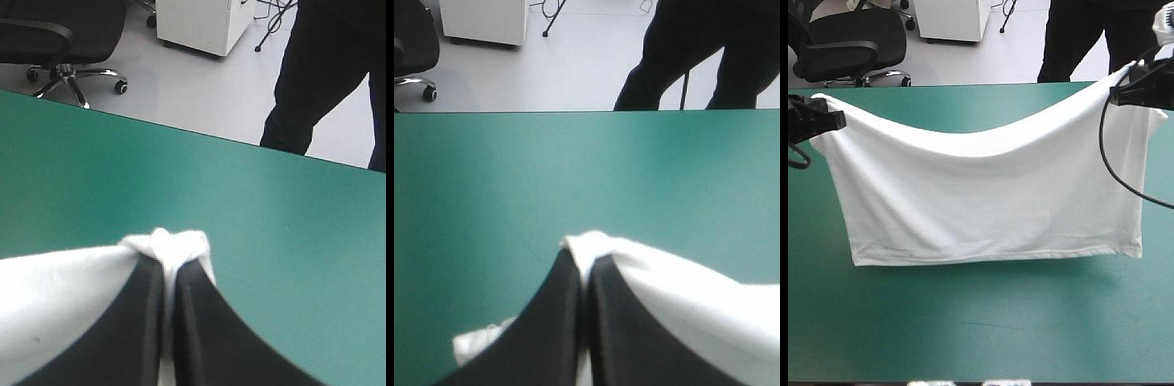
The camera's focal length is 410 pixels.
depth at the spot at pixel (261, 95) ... 1.897 m
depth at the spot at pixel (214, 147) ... 0.678 m
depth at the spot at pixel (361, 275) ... 0.550 m
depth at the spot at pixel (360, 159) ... 1.662 m
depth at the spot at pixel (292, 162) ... 0.662 m
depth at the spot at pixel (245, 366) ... 0.069 m
